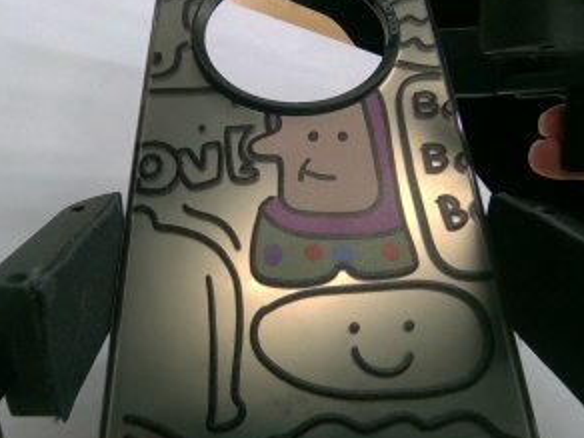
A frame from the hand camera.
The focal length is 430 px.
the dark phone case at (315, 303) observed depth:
0.082 m
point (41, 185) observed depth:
0.157 m
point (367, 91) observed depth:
0.102 m
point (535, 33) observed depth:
0.086 m
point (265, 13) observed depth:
0.464 m
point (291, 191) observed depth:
0.090 m
